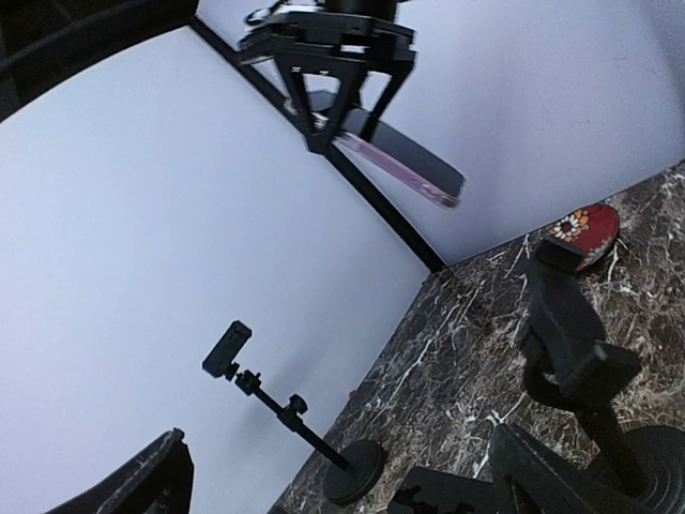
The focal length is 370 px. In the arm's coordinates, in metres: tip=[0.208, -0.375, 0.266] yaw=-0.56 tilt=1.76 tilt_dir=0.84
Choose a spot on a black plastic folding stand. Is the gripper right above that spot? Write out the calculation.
Black plastic folding stand: pixel (355, 470)
Spot straight below the gripper: below the picture
Offset right in the picture ≈ -0.185 m
Offset up in the picture ≈ 0.316 m
Picture right, in the arm's axes = (cos(yaw), sin(yaw)) = (cos(-0.56), sin(-0.56)) = (0.847, -0.531)
Picture up, in the arm's axes = (-sin(yaw), cos(yaw)) = (0.531, 0.847)
Move = offset right · picture right + offset up · picture up = -0.185 · (0.847, -0.531) + 0.316 · (0.531, 0.847) = (0.011, 0.366) m
Goal = tip + move = (0.208, -0.375) + (0.011, 0.366) = (0.219, -0.009) m
Length of the move = √(0.011² + 0.366²) = 0.366 m
Lined up (within 0.02 m)? 0.366 ≥ 0.02, so no
